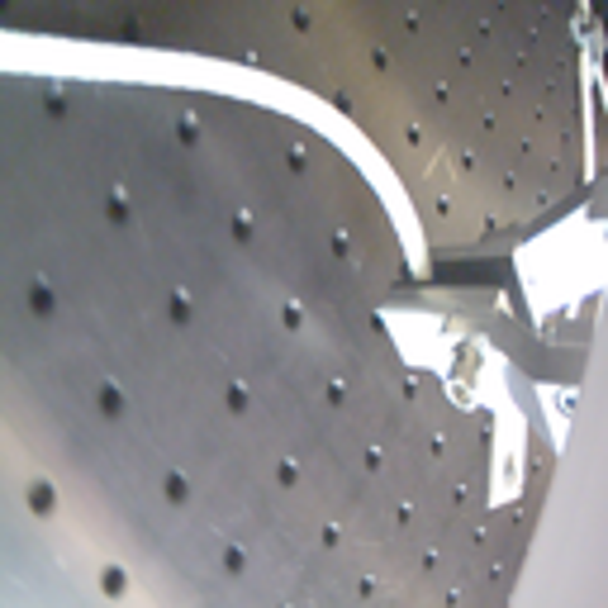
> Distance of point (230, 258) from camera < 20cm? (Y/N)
Y
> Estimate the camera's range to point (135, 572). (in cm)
11.4cm
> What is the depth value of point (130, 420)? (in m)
0.115m
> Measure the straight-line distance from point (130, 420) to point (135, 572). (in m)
0.030m
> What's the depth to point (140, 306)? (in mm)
117mm
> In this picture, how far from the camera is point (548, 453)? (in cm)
24.3cm
